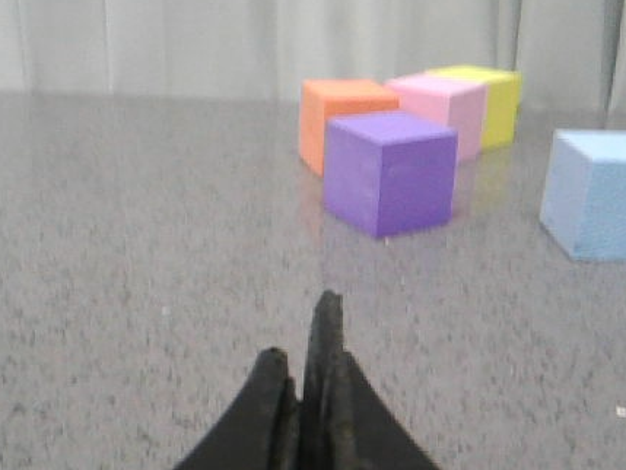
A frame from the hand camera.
Input: Work out whether the surface at column 40, row 259 or the surface at column 391, row 432 is the more distant one.
Output: It's the surface at column 40, row 259.
Input: Who is nearer to the camera, the surface at column 378, row 358 or the surface at column 368, row 102?
Output: The surface at column 378, row 358, by the look of it.
Input: Give me the depth of the surface at column 575, row 302.
Output: Estimated at 363 millimetres.
Input: Let me check the distance from the surface at column 40, row 259 to the surface at column 368, row 102.
Output: Straight line: 256 millimetres.
Input: distance from camera to the surface at column 520, row 304?
Output: Close to 359 millimetres.
